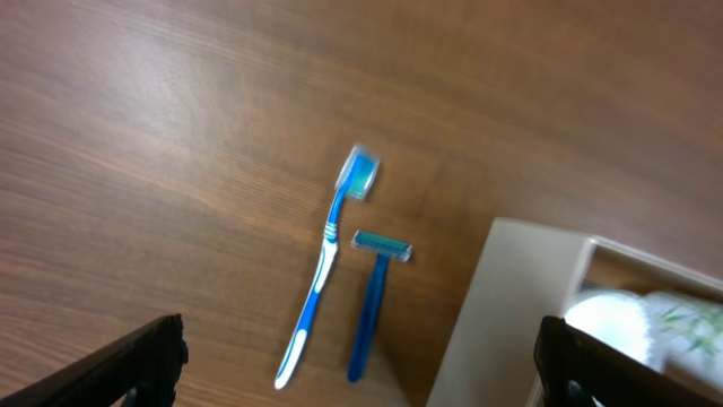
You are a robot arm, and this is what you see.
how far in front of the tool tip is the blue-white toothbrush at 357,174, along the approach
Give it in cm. 18.7
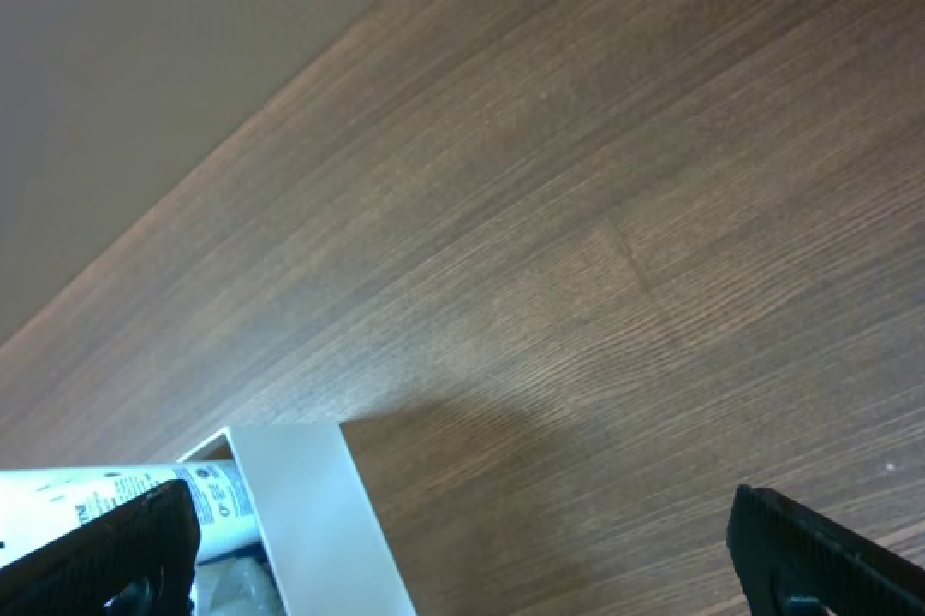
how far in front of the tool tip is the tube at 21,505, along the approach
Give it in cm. 10.6
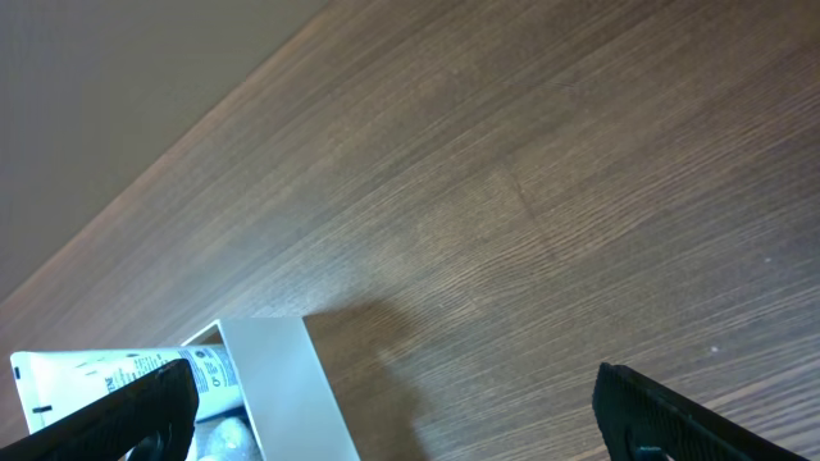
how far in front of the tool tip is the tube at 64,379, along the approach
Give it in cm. 10.6
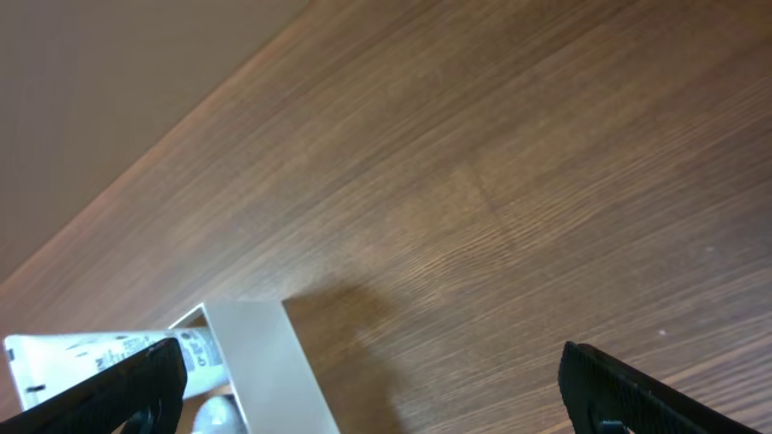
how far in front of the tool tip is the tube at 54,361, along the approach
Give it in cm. 10.6
